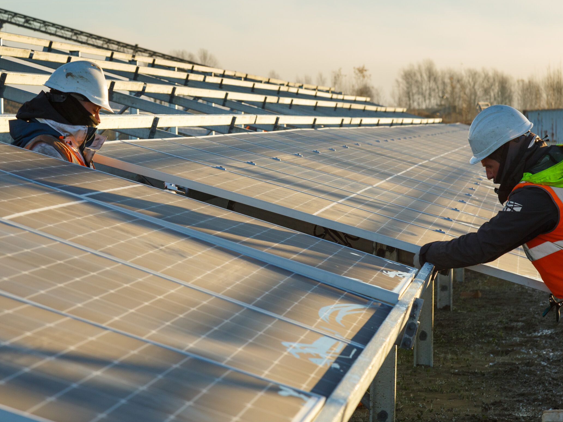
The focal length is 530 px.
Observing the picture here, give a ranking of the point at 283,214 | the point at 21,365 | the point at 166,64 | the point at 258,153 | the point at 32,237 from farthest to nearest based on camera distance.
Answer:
the point at 166,64
the point at 258,153
the point at 283,214
the point at 32,237
the point at 21,365

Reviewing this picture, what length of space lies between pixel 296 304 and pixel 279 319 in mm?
279

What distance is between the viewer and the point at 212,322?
7.86 feet

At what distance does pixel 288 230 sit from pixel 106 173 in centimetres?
149

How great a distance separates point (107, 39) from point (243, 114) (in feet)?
77.2

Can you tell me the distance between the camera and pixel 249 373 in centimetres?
207

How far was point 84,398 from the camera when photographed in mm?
1662

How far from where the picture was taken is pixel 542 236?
13.3ft

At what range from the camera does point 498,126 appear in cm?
432

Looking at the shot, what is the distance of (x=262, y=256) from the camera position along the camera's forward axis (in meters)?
3.43

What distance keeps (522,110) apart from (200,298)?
56787 mm

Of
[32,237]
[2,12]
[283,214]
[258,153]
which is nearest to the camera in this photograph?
[32,237]

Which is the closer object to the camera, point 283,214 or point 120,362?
point 120,362

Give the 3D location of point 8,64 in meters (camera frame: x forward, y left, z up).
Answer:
(9.86, 5.06, 2.72)

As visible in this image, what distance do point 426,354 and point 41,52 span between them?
10364mm

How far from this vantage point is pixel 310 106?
21.3 meters

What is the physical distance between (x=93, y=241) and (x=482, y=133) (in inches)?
126

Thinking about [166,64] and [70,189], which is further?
[166,64]

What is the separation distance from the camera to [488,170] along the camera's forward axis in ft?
15.2

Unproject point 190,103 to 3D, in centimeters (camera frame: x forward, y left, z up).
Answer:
(1243, 214, 252)

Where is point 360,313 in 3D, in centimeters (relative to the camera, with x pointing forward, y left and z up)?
(297, -44, -58)

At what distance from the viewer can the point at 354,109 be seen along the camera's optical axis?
25.3 meters
